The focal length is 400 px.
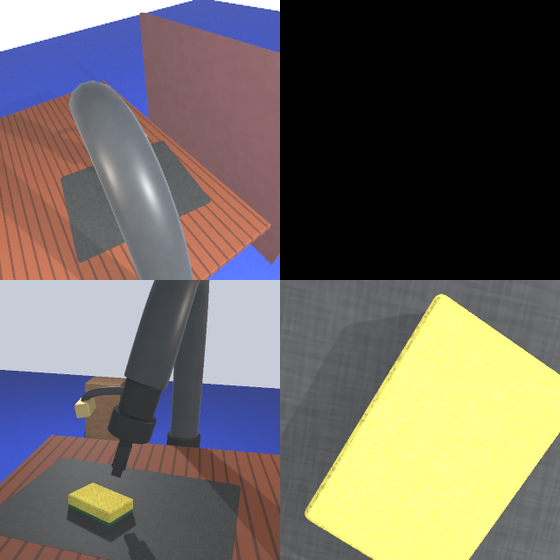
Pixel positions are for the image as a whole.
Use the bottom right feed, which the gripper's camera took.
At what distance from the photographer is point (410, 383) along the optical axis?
150 millimetres

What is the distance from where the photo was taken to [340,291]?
0.581ft

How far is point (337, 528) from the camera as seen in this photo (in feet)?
0.519

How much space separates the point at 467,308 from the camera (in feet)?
0.562

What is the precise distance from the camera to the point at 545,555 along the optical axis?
17.5cm

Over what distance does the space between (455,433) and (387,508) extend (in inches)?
1.58

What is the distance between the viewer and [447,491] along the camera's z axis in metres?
0.152

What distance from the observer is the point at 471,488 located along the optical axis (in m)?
0.150

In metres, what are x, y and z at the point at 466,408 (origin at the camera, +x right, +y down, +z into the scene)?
(0.017, -0.004, 0.148)

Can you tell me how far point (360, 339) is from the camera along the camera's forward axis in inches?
7.00

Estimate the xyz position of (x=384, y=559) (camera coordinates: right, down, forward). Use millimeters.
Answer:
(-14, 56, 157)

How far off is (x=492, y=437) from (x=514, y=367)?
2.7 cm

